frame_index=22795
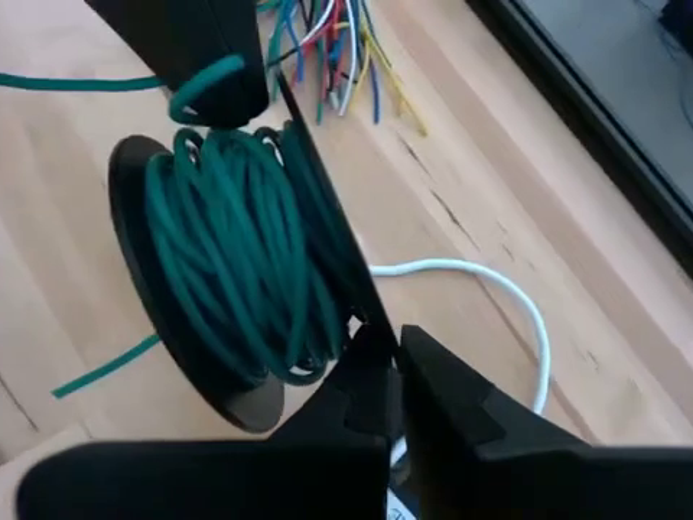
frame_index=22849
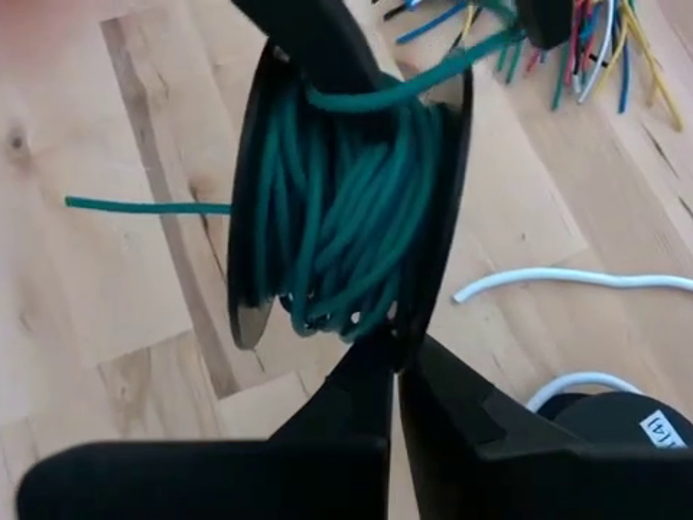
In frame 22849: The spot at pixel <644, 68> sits twenty-four centimetres from the camera.
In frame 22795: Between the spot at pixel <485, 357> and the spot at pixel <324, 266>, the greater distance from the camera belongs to the spot at pixel <485, 357>.
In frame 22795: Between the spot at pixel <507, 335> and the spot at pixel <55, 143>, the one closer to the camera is the spot at pixel <55, 143>.
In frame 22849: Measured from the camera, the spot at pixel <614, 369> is nineteen centimetres away.
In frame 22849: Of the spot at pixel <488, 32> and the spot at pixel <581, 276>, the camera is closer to the spot at pixel <581, 276>.
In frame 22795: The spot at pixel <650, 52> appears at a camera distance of one hundred eighty-three centimetres.
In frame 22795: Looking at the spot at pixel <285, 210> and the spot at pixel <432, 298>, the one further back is the spot at pixel <432, 298>.
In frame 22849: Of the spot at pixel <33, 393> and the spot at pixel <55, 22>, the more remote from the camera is the spot at pixel <55, 22>.
